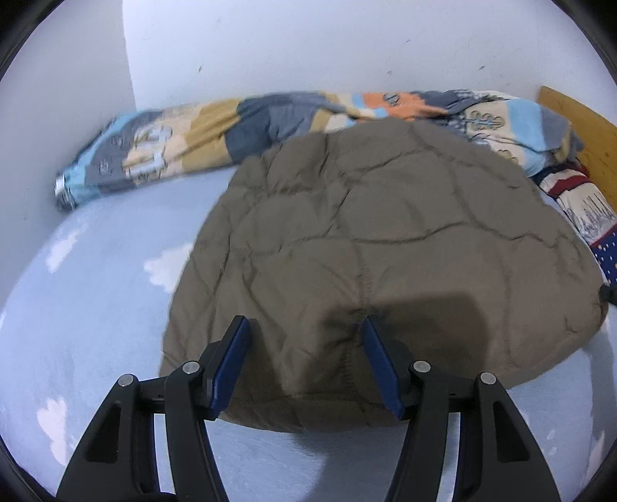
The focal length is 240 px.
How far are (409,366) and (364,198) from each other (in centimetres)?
13.1

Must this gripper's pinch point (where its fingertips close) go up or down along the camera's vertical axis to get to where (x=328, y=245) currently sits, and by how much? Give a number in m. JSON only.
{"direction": "up", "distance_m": 0.043}

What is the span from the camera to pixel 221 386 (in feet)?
0.226

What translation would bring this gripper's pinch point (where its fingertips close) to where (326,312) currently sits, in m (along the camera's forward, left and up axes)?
(-0.011, -0.010, 0.007)

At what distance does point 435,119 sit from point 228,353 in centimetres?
65.4

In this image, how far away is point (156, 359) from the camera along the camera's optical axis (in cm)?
17.8

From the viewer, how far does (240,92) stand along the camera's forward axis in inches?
28.86

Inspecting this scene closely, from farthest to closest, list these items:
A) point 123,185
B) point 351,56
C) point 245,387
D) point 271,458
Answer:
point 351,56 → point 123,185 → point 271,458 → point 245,387

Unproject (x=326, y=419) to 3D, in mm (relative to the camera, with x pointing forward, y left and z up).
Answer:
(105, -10, -84)

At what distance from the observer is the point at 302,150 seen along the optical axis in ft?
0.797

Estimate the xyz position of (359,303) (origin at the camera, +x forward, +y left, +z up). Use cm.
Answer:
(12.1, -2.7, -2.3)

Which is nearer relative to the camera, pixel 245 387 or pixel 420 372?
pixel 420 372

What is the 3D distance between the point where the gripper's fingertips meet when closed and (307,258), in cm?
3.8

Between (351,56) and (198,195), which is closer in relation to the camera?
(198,195)

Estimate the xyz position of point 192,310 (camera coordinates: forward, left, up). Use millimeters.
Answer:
(137, 74, -33)

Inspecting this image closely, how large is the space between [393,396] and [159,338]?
221 mm

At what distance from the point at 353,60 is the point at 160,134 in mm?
707

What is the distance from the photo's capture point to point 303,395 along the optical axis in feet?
0.345

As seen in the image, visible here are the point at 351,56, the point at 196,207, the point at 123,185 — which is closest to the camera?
the point at 196,207

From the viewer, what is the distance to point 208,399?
61mm

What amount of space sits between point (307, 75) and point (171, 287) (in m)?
0.856

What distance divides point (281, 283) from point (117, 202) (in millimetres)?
543

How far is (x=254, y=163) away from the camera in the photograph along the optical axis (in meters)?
0.266

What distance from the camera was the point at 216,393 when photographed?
6.4 cm

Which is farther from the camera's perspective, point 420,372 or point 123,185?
point 123,185

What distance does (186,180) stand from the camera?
0.450m

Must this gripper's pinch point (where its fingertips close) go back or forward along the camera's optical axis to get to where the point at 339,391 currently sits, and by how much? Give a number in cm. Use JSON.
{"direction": "back", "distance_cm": 2.4}
